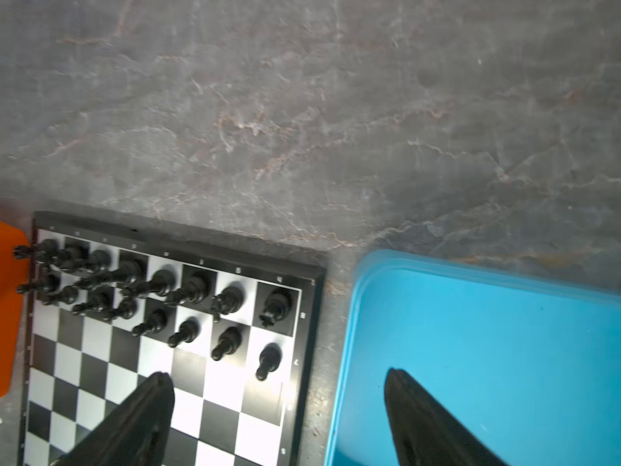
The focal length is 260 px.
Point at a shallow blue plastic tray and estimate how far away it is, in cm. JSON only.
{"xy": [537, 358], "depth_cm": 15.6}
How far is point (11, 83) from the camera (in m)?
0.27
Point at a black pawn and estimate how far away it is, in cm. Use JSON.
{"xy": [229, 340], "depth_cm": 18.8}
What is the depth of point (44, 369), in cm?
25.1
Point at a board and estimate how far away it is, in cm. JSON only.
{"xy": [237, 416], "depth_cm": 19.7}
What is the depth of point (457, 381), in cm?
16.9
